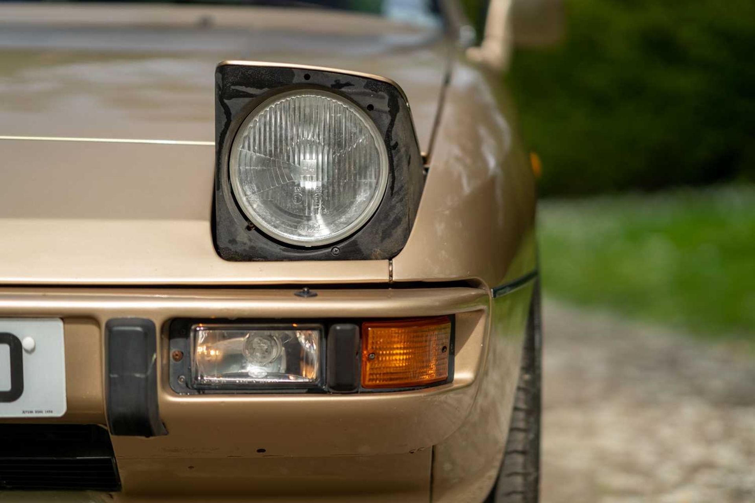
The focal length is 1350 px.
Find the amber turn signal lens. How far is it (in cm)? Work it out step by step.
Pixel: (406, 352)
Opposite edges: (361, 361), (450, 342)
Size in the image = √((450 - 361)² + (361 - 342)²) = 91 px
Physical size ≈ 10.3 cm
Depth = focal length × physical size / size in the image = 1350 × 10.3 / 91 = 152.8 cm
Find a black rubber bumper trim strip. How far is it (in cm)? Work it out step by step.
Pixel: (132, 379)
Opposite edges: (127, 318), (137, 436)
Size in the image = √((137 - 127)² + (436 - 318)²) = 118 px
Physical size ≈ 13.0 cm
Depth = focal length × physical size / size in the image = 1350 × 13.0 / 118 = 148.7 cm
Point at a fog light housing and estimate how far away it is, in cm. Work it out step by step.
Pixel: (255, 355)
Opposite edges: (192, 357), (320, 355)
Size in the image = √((320 - 192)² + (357 - 355)²) = 128 px
Physical size ≈ 14.4 cm
Depth = focal length × physical size / size in the image = 1350 × 14.4 / 128 = 151.9 cm
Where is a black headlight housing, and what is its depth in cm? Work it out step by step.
Pixel: (351, 88)
Opposite edges: (215, 109), (416, 210)
Size in the image = √((416 - 215)² + (210 - 109)²) = 225 px
Physical size ≈ 25.7 cm
Depth = focal length × physical size / size in the image = 1350 × 25.7 / 225 = 154.2 cm
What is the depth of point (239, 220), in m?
1.54
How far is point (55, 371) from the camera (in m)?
1.50
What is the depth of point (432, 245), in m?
1.55
